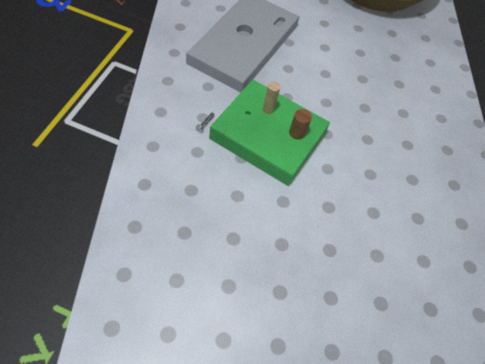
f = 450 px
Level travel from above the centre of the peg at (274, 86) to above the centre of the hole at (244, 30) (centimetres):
8
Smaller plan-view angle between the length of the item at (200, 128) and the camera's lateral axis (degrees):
58
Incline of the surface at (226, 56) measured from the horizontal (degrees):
0
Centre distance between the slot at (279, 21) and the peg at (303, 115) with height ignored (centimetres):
12
